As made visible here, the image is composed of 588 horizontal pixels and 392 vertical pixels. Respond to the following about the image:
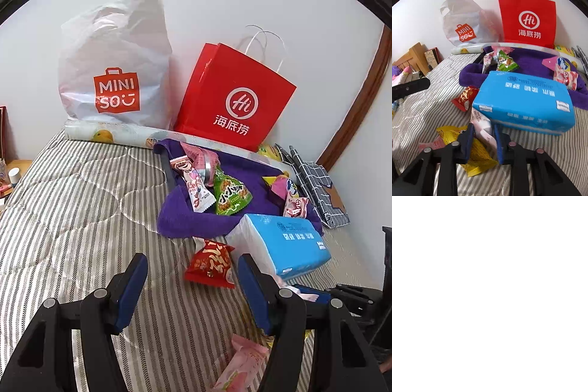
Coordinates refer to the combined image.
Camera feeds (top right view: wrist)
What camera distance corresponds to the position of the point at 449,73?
0.31 meters

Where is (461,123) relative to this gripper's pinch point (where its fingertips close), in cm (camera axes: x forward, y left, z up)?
(4.1, 4.8, -0.6)

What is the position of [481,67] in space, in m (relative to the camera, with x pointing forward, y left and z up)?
(0.257, 0.025, 0.088)

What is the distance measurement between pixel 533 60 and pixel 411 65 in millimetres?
1234

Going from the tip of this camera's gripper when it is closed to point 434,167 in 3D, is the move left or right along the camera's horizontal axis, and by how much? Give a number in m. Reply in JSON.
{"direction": "left", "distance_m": 0.036}

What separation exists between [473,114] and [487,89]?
4.3cm

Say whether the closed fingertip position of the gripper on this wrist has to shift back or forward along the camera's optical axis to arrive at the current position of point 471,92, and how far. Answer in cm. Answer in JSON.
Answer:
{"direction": "forward", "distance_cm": 5.3}

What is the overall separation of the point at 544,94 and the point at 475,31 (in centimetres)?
37.5

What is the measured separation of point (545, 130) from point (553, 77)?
13.8 cm

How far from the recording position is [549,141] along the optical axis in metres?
0.12

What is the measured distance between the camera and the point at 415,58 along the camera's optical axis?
615 mm

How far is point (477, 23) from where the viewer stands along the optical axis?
29.2cm

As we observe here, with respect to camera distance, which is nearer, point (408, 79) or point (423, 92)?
point (423, 92)

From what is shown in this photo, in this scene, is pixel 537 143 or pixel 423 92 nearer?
pixel 537 143

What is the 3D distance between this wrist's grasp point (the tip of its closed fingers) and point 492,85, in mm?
64

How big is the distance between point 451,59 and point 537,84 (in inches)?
15.80

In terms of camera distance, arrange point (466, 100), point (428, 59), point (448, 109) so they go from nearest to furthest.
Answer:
1. point (466, 100)
2. point (448, 109)
3. point (428, 59)

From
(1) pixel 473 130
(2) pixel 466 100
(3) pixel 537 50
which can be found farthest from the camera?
(3) pixel 537 50

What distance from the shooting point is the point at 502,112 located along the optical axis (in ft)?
0.38

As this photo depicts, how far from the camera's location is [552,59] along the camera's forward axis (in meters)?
0.19

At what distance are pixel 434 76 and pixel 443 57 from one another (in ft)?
1.60

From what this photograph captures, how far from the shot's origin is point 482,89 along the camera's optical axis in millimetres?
140

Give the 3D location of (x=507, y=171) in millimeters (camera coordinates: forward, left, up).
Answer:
(105, -28, -109)

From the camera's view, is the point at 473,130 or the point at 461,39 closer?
the point at 473,130

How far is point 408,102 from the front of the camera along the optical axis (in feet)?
0.77

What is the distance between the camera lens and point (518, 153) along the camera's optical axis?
0.06m

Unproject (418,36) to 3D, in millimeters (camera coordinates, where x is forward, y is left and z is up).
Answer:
(517, 641, 589)
